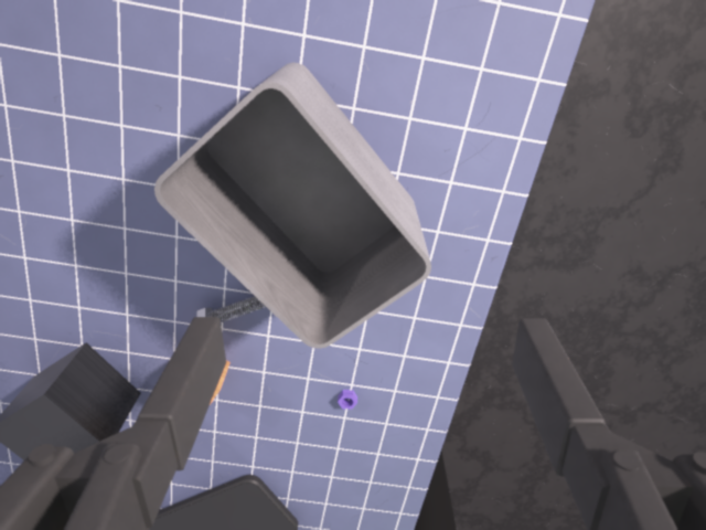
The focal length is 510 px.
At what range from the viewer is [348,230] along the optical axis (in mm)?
326

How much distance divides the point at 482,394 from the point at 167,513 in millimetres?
1030

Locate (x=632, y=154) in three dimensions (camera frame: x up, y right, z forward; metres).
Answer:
(0.227, 0.572, 1.048)

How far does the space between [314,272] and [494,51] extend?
0.166m

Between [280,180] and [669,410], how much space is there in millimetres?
1427

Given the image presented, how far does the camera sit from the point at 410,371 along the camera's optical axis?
1.244ft

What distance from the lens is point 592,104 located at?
100.6 centimetres

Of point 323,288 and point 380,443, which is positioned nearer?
point 323,288

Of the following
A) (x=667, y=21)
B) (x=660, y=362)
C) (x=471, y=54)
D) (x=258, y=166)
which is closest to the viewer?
(x=471, y=54)

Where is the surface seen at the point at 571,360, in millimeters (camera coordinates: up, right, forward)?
(-239, 548, 1282)

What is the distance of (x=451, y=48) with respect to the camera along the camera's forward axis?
0.919 ft

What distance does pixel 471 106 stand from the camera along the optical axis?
0.294m

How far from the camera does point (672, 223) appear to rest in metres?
1.115

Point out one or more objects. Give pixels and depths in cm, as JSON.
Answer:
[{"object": "bolt", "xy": [233, 309], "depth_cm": 34.3}, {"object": "bin", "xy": [299, 209], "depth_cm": 32.0}, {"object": "nut", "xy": [349, 395], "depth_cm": 38.1}, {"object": "block", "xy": [68, 405], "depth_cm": 33.2}]

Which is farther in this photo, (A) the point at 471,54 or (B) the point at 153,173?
(B) the point at 153,173

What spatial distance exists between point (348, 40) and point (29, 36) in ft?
0.572

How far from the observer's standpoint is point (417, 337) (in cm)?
36.5

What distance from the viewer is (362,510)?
0.447 meters
